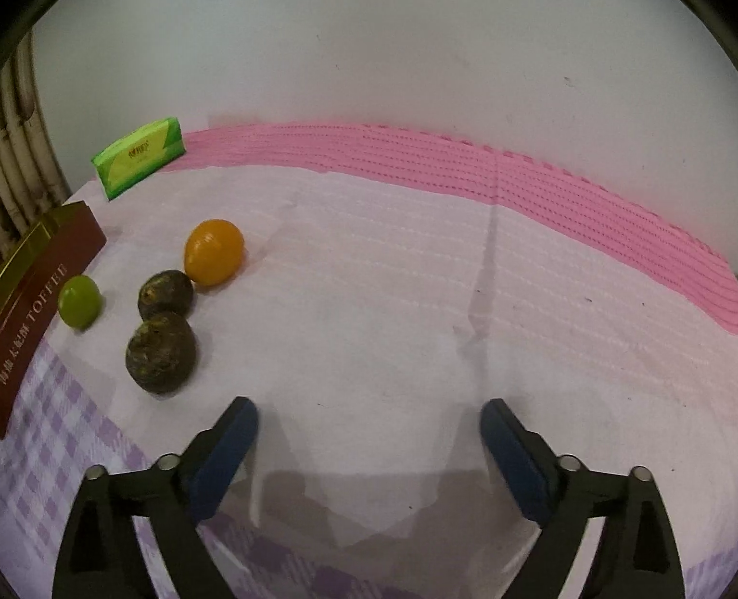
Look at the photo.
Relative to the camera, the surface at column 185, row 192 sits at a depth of 10 inches.
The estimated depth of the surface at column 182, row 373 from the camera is 4 inches.
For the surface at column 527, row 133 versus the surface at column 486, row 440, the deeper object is the surface at column 527, row 133.
